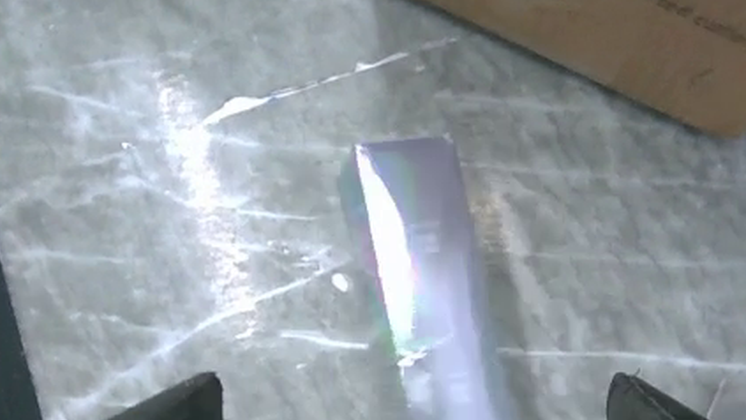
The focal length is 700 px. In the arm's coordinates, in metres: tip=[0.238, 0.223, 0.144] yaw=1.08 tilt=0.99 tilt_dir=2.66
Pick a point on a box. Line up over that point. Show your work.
Box: pixel (704, 0)
Where the gripper would land: (432, 389)
Error right in the image ≈ 0.088 m
Error up in the image ≈ 0.120 m
Image right, in the arm's axes = (cos(yaw), sin(yaw)) = (cos(1.08), sin(1.08)) = (0.471, 0.882)
Image up, in the arm's axes = (-sin(yaw), cos(yaw)) = (-0.882, 0.471)
Move = error right · image right + error up · image up = 0.088 · (0.471, 0.882) + 0.120 · (-0.882, 0.471) = (-0.064, 0.134) m
Target = tip + move = (0.238, 0.223) + (-0.064, 0.134) = (0.174, 0.357) m
Length of the move = √((-0.064)² + 0.134²) = 0.148 m
Already lined up (within 0.02 m)? 0.148 ≥ 0.02, so no
